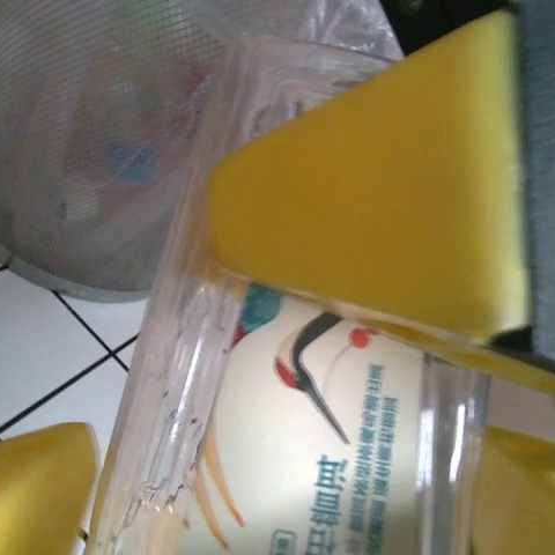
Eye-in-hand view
(1) Should the TCP slide left or right to align with the bin at <39, 139>?
Solution: left
(2) find the forward offset of the bin at <39, 139> from the fingertips along the tool axis
In cm, please.
Solution: 20.2
